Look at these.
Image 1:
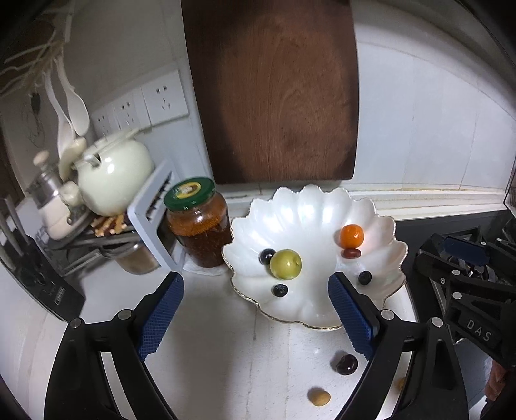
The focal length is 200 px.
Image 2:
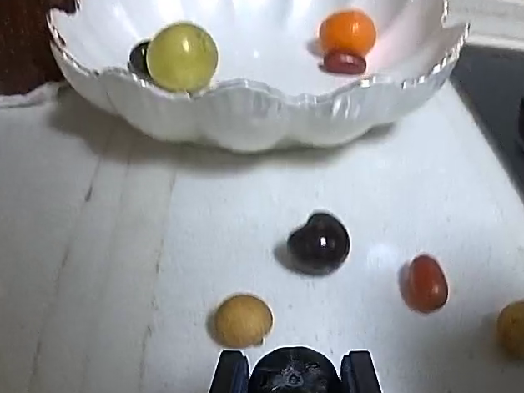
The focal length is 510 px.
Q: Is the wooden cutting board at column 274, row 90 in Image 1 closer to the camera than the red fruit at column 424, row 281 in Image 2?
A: No
